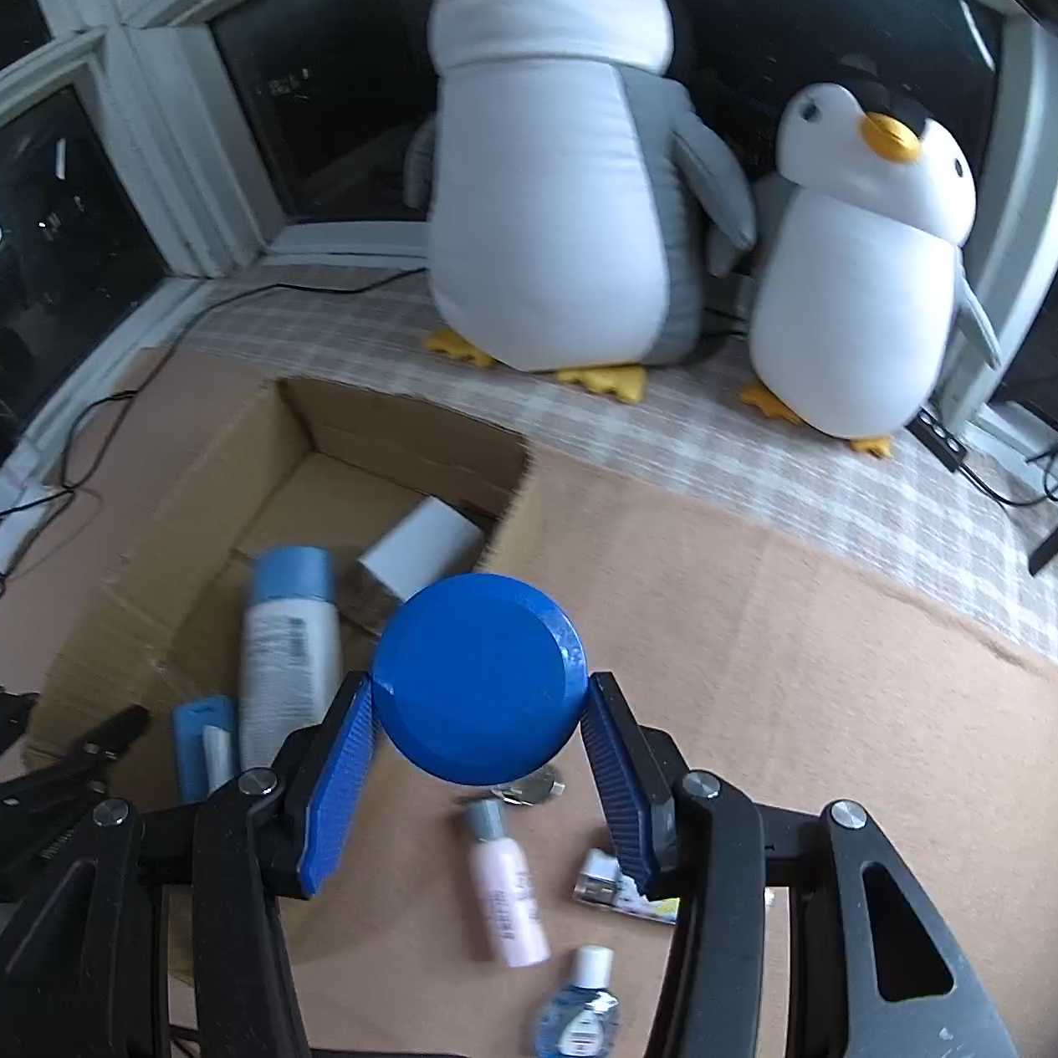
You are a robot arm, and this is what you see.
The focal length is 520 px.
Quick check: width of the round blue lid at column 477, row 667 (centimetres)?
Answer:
5 centimetres
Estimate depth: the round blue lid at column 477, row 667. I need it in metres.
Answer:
0.11 metres
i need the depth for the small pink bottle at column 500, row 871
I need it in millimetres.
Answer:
169 millimetres
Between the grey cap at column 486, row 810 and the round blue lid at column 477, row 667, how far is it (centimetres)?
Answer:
11 centimetres
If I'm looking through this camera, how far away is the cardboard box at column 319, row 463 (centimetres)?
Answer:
30 centimetres
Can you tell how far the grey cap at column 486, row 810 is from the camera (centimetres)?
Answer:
18 centimetres
